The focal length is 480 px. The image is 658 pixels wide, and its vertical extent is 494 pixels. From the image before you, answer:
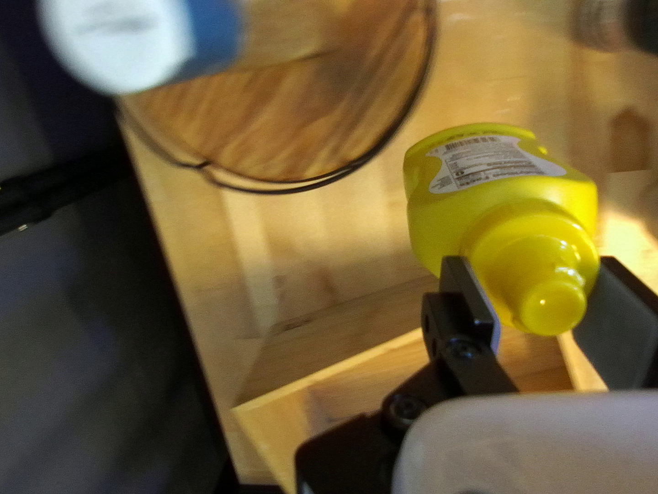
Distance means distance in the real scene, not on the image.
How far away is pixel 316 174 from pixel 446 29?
13.9 centimetres

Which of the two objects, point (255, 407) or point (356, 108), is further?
point (255, 407)

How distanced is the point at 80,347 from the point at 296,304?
27.5 cm

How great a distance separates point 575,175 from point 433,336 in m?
0.083

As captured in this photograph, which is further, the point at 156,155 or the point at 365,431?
the point at 156,155

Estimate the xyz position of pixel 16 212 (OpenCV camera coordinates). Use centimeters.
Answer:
(-31.2, -3.5, 48.3)

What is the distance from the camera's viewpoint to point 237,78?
355mm

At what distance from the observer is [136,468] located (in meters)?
0.610

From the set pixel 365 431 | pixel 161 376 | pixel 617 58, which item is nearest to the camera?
pixel 365 431

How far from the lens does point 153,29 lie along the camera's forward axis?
0.475ft

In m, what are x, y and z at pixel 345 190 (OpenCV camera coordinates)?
(0.014, -0.047, 0.404)

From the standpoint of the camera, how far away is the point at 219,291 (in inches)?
18.38

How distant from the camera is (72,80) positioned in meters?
0.583

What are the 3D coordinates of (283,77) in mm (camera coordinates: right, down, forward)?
(-33, -122, 349)

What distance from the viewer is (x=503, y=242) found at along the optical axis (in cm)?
14.9

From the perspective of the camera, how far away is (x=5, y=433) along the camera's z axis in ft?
1.484

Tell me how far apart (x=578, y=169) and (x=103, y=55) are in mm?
338

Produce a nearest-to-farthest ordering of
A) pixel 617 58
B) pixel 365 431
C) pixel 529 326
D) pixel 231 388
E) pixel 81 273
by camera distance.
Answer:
pixel 365 431
pixel 529 326
pixel 617 58
pixel 231 388
pixel 81 273

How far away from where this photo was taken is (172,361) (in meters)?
0.704

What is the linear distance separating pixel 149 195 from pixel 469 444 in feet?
1.363

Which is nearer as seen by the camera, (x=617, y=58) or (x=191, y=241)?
(x=617, y=58)

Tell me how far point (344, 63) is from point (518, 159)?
0.200 metres

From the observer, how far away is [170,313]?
2.335 feet
